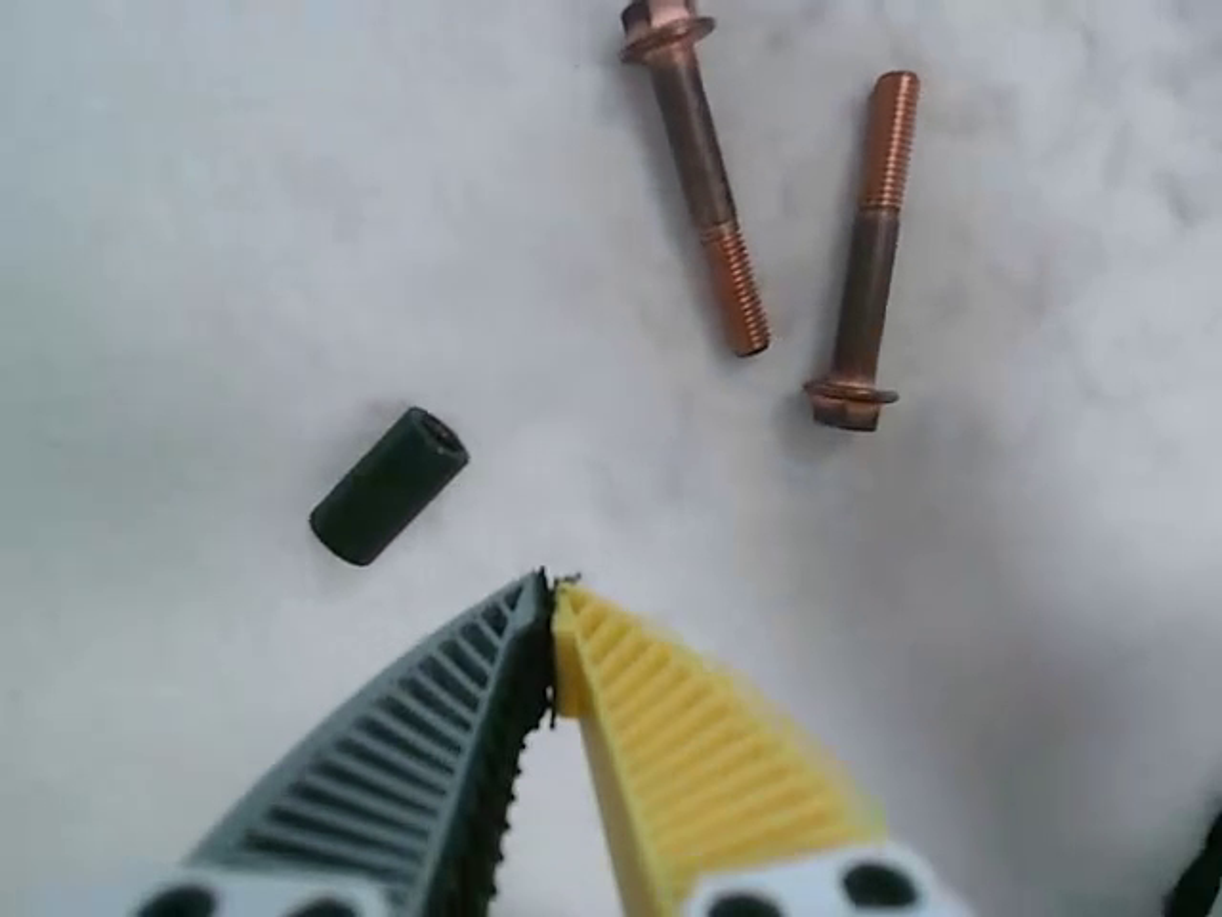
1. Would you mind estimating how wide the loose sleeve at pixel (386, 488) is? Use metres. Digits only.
0.018
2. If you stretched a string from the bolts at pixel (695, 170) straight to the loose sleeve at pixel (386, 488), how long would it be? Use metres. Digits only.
0.098
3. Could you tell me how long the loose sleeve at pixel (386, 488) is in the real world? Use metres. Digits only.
0.039
